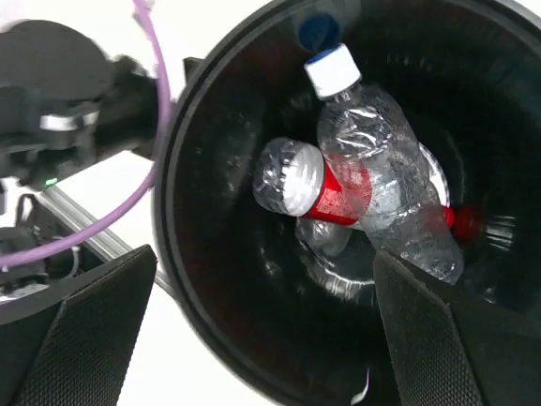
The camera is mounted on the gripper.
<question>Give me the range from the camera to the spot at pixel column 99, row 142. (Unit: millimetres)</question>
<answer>270 mm.</answer>
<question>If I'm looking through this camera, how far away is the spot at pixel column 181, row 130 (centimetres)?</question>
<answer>23.8 cm.</answer>
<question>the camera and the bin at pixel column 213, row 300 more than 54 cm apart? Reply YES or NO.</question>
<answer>NO.</answer>
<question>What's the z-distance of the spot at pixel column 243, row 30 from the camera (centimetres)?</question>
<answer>21.8 cm.</answer>
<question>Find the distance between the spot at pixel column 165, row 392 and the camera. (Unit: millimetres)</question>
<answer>514 mm.</answer>
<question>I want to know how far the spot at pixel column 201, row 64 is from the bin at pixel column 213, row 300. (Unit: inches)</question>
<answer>6.0 in.</answer>
